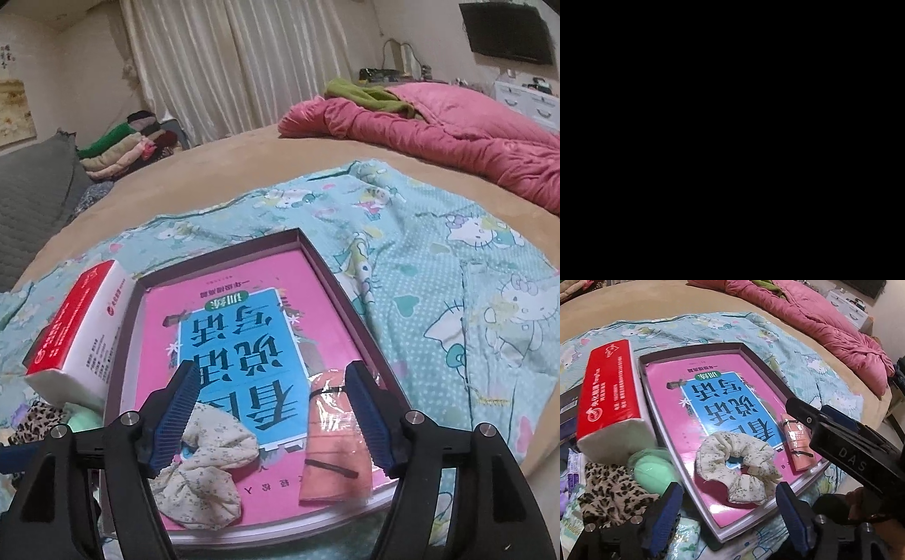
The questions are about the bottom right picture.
How far does the camera sit from the surface at (x=589, y=381)? Use millimeters. No need to be exact. Just the number.

145

Any idea how far the leopard-print cloth at (x=612, y=495) is from the wrapped peach packet at (x=799, y=444)? Use millimeters. No need to be exact. Just the number.

242

Please report the distance between the lens and the green puff at (x=654, y=469). Use millimeters. No need to be exact. Just the number.

139

